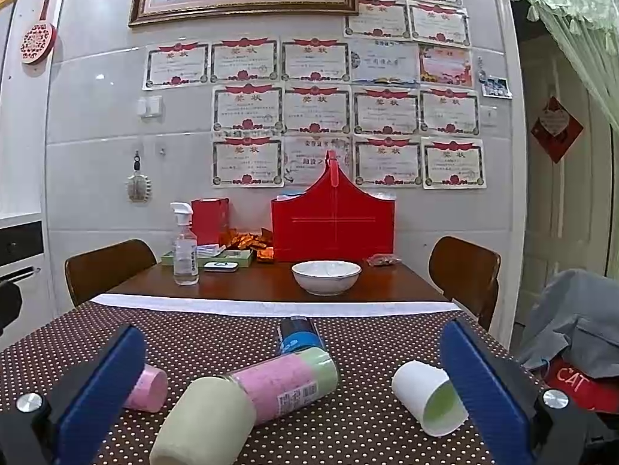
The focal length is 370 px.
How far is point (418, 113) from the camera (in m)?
1.356
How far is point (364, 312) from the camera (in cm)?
72.1
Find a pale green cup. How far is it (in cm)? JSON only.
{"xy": [201, 439], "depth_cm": 25.9}
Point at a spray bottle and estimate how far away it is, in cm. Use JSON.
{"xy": [184, 244], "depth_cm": 94.4}
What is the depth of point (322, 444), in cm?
33.4
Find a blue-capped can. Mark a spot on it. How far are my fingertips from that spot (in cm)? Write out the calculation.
Where the fingertips would meet: pixel (295, 321), depth ≈ 12.9 cm
Blue-capped can: pixel (300, 332), depth ≈ 48.7 cm
Ahead = object depth - fingertip depth = 48.7 - 12.9 = 35.8 cm
Right of the fingertips ≈ 0.9 cm
Down from the fingertips ≈ 11.8 cm
Straight-line distance = √(ahead² + right² + down²) = √(35.8² + 0.9² + 11.8²) = 37.7 cm
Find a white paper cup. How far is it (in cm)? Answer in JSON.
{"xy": [428, 403], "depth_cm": 33.4}
